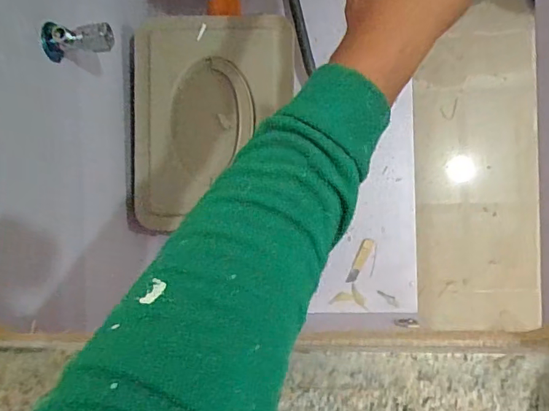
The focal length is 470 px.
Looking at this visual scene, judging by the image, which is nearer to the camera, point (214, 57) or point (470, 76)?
point (214, 57)

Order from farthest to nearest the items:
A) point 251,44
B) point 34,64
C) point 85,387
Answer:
point 251,44, point 34,64, point 85,387

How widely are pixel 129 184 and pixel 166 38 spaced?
239 mm

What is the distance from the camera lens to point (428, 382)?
0.279 metres

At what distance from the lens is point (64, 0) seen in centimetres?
59.9

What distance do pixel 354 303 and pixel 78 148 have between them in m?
0.634

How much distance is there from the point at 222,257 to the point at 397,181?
2.725 ft

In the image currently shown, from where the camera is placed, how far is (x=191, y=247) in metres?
0.221

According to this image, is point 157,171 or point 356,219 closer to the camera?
point 157,171

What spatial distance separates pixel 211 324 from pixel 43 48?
48.2 cm

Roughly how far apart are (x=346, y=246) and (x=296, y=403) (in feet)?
2.385

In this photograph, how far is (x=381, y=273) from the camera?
99.4 centimetres

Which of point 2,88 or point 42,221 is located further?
point 42,221

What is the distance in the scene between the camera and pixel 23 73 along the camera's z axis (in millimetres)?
512

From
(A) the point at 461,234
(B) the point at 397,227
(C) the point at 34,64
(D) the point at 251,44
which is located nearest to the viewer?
(C) the point at 34,64

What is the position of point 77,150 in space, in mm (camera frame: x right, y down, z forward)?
(-267, -74, 631)

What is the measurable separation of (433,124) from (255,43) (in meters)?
0.556

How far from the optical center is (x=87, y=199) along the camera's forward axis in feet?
2.133

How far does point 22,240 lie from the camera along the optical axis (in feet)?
1.649

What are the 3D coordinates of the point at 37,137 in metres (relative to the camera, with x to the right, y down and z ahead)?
(-0.275, -0.079, 0.541)

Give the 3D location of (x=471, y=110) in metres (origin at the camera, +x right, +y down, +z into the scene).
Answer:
(0.450, -0.216, 1.063)

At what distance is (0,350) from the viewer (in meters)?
0.302

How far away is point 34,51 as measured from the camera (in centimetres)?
53.5
